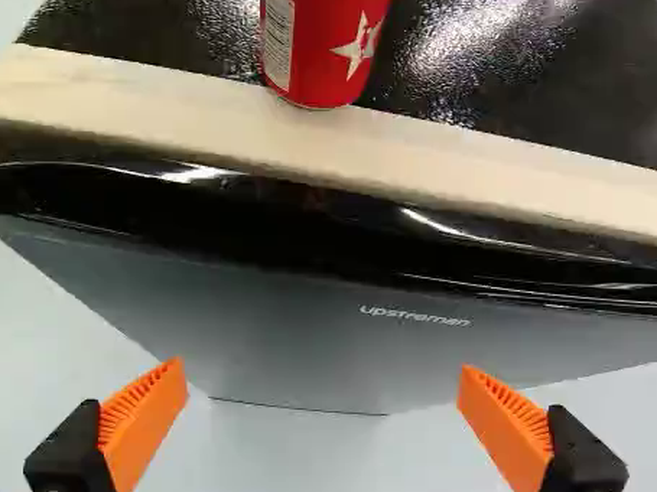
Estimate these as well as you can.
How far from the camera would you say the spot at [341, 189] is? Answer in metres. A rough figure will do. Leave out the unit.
0.18

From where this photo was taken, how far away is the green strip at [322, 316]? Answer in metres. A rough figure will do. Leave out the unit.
Not in the image.

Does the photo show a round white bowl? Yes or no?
No.

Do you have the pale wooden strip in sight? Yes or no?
Yes.

